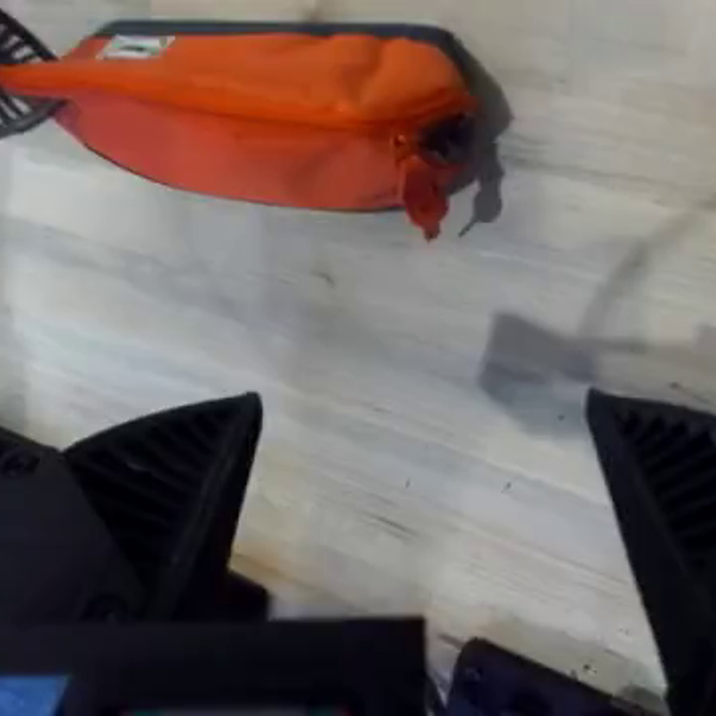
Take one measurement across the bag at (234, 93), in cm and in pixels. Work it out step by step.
Actual size ≈ 18.3 cm
Edge pixels: (62, 59), (471, 141)
Size in pixels = √((471 − 62)² + (141 − 59)²) = 417 px
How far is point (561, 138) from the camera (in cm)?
33.1
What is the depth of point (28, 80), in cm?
31.8
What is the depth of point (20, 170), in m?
0.461
